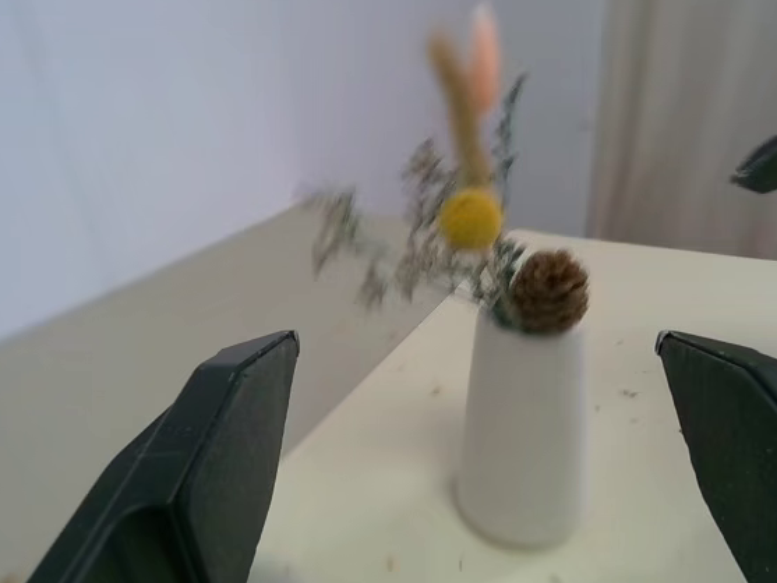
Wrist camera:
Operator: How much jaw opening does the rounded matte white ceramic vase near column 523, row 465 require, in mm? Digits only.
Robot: 68
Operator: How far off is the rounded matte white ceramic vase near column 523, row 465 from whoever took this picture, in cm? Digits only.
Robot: 29.9
